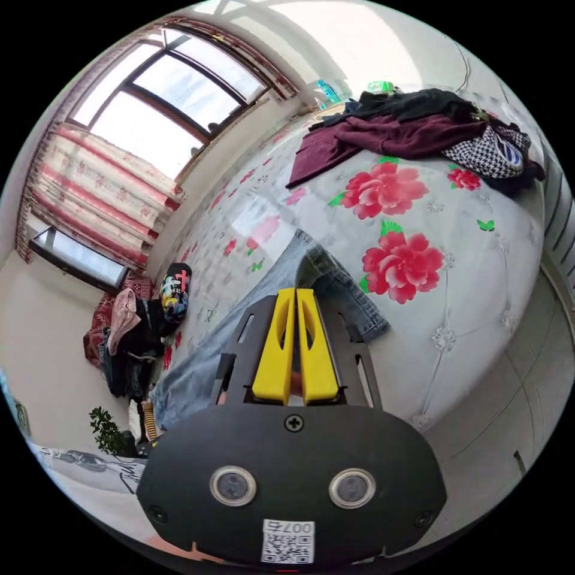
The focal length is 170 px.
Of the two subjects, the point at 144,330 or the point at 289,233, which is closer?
the point at 289,233

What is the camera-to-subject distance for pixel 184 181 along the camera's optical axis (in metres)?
1.378

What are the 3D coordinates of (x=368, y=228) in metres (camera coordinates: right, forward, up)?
(0.174, 0.325, 0.140)

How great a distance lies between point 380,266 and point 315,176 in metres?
0.456

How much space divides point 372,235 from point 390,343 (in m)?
0.218

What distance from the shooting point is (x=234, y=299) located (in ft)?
1.713

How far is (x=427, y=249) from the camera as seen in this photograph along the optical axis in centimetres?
23.4

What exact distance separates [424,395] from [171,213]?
7.419 feet

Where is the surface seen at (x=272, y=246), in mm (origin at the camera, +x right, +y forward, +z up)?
(-50, 509, 144)

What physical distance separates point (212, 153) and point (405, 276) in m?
2.072

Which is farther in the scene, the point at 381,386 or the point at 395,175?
the point at 395,175

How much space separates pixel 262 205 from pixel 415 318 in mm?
708

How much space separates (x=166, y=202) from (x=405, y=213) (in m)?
2.088

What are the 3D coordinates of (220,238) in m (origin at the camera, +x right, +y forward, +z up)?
(-0.371, 0.842, 0.294)

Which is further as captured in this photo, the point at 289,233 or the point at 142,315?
the point at 142,315

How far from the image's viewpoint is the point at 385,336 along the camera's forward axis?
235mm

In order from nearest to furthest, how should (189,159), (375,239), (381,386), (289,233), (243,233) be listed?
(381,386)
(375,239)
(289,233)
(243,233)
(189,159)

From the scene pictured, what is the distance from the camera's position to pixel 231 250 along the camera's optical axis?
68.2 centimetres

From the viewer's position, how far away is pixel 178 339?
0.725 m

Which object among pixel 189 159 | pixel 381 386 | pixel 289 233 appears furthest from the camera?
pixel 189 159

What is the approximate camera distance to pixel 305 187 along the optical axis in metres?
0.534

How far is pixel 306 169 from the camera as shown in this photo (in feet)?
1.868

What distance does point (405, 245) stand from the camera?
0.865 ft
